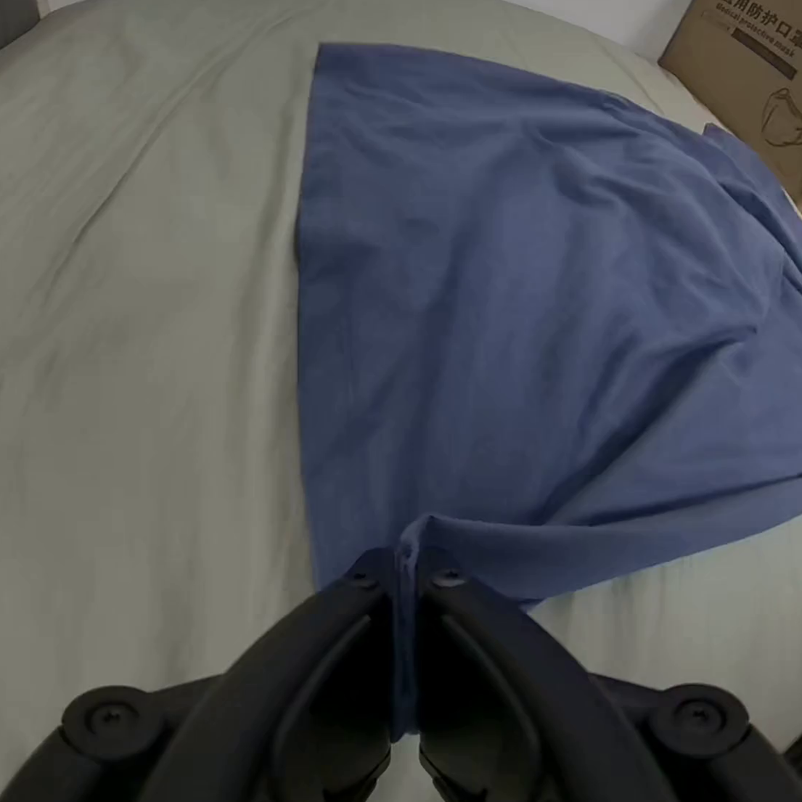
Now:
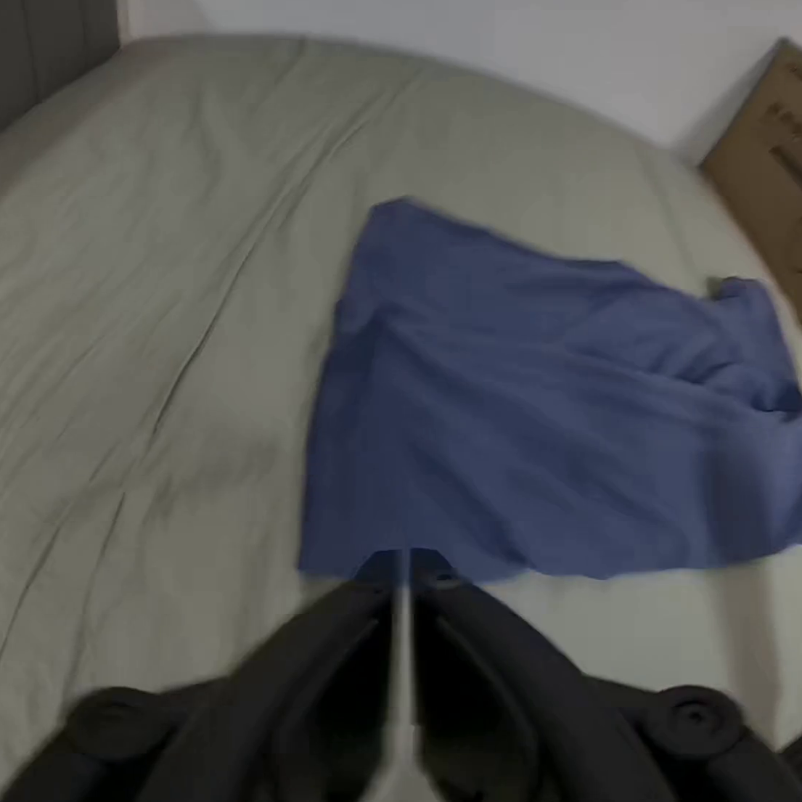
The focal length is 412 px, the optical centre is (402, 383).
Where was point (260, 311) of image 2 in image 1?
[183, 152]
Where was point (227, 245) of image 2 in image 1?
[147, 111]
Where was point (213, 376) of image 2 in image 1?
[123, 220]
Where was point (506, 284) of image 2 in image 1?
[478, 112]
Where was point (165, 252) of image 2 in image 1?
[79, 133]
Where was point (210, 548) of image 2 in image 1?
[108, 427]
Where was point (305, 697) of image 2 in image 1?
on the gripper
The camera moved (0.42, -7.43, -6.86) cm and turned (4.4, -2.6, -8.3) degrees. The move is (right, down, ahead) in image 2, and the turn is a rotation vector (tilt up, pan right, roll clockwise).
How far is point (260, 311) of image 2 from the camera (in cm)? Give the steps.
Same point in image 1: (183, 152)
Lens distortion: too large to triangulate
Estimated depth ≈ 25.7 cm
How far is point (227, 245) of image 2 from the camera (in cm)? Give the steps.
Same point in image 1: (147, 111)
Lens distortion: too large to triangulate
Estimated depth ≈ 27.8 cm
